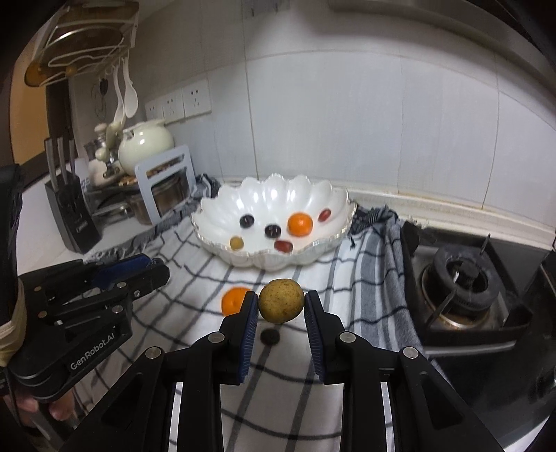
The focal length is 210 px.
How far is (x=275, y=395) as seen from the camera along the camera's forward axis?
0.555 ft

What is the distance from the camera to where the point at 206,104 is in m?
0.43

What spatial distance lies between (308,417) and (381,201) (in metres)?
0.43

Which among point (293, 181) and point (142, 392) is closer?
point (142, 392)

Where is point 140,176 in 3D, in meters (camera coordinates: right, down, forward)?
(-0.292, -0.130, 0.361)

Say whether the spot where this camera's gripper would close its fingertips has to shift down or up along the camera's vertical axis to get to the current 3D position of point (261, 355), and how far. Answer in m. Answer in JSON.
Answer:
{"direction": "down", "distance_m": 0.090}

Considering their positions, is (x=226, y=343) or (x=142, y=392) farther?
(x=226, y=343)

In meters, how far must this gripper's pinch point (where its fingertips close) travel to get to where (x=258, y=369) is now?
0.12

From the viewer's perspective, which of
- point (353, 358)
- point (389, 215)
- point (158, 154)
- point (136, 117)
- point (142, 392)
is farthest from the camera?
point (136, 117)

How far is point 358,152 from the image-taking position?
0.41m

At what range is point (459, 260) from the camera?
0.754 ft

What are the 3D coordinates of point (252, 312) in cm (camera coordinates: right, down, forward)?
(-1.4, 3.6, 10.0)

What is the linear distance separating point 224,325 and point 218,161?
51.5 cm

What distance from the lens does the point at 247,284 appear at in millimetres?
301

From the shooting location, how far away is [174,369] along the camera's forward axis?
62 mm

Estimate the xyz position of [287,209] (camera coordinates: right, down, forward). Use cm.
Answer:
(1.4, -6.2, 45.4)

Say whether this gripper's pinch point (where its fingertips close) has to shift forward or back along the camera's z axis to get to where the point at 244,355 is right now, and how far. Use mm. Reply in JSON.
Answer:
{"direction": "back", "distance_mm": 55}

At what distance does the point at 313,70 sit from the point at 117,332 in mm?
487

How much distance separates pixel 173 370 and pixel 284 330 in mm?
187

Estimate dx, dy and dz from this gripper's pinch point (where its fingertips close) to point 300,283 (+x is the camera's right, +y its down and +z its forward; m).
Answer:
(0.025, 0.025, 0.163)

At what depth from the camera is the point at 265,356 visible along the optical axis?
0.21m

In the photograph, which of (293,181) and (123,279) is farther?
(293,181)

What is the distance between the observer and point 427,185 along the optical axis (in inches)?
15.32

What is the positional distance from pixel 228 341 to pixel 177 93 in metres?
0.61

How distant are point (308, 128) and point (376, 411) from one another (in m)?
0.47

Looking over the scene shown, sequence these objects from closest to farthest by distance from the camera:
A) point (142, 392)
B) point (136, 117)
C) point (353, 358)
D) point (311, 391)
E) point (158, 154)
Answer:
1. point (142, 392)
2. point (353, 358)
3. point (311, 391)
4. point (158, 154)
5. point (136, 117)

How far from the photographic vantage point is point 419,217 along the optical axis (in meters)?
0.41
